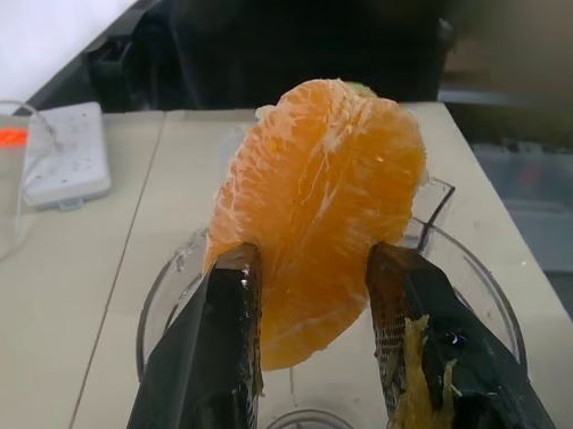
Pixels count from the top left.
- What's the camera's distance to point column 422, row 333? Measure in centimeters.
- 6.9cm
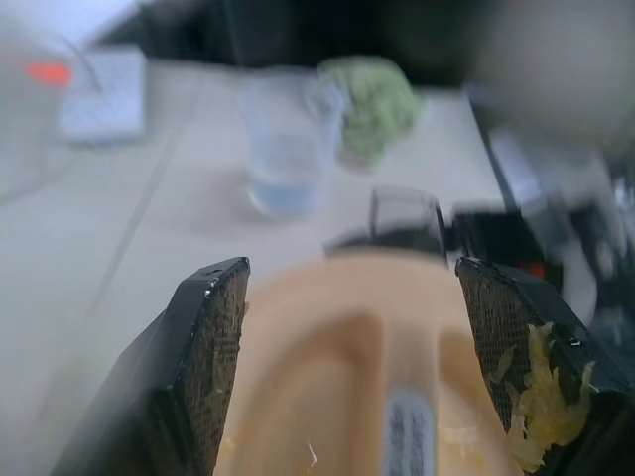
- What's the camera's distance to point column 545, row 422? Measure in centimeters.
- 6.5cm
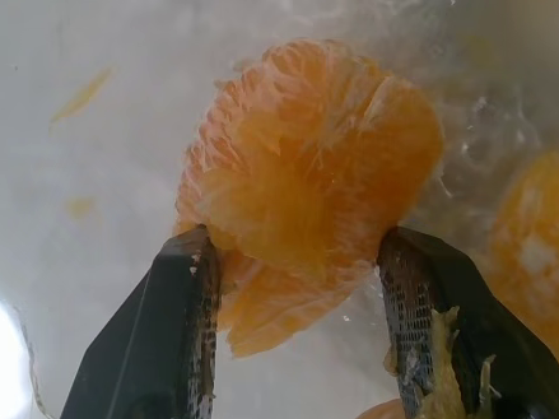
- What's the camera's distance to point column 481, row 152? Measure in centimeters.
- 8.7cm
